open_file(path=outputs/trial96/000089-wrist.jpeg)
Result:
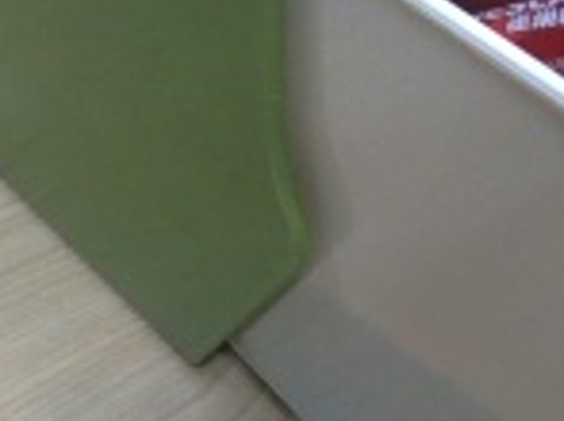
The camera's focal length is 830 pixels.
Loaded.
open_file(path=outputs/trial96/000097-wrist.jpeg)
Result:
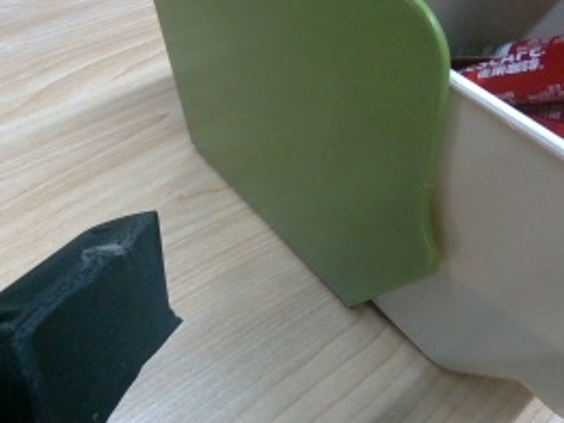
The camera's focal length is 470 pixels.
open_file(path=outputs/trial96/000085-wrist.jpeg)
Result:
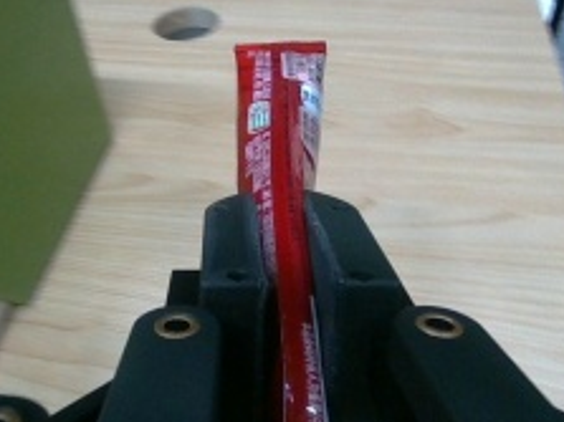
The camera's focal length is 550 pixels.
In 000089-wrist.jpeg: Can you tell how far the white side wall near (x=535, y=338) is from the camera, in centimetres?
Approximately 9.4cm
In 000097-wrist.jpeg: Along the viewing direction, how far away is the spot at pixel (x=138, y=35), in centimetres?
Approximately 30.9cm
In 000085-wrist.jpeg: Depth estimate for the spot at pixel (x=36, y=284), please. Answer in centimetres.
Approximately 24.2cm
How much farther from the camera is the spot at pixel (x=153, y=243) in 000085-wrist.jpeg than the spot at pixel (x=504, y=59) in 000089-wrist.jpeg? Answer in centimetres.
18.6cm
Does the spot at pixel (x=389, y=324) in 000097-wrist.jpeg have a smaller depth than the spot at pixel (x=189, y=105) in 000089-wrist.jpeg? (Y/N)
N
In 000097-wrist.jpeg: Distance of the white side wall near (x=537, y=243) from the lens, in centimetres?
Approximately 8.2cm
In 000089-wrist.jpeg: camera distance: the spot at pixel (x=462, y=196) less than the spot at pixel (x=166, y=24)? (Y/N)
Y
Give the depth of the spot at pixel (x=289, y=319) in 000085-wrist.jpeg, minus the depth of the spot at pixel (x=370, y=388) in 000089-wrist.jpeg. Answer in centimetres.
-5.3cm
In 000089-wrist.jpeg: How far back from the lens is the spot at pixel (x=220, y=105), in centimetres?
Approximately 12.6cm
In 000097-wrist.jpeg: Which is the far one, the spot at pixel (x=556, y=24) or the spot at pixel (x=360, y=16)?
The spot at pixel (x=556, y=24)
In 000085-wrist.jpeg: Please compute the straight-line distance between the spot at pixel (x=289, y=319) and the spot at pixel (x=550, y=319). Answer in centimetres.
Approximately 18.6cm
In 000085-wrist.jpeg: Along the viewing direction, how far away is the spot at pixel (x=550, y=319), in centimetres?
Approximately 23.7cm
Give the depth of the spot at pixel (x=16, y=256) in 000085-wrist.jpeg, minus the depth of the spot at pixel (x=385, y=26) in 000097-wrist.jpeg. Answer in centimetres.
13.4cm
